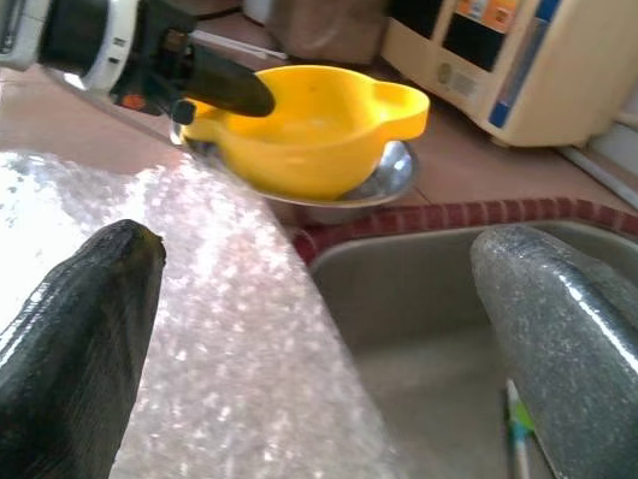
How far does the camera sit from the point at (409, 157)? Somewhere near 33.3 centimeters.
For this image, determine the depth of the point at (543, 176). Maybe 43.0 centimeters.
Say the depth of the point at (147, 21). About 23.1 centimeters from the camera.
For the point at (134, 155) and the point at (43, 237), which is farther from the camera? The point at (134, 155) is the more distant one.
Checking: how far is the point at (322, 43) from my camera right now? 51.3 centimeters or so.
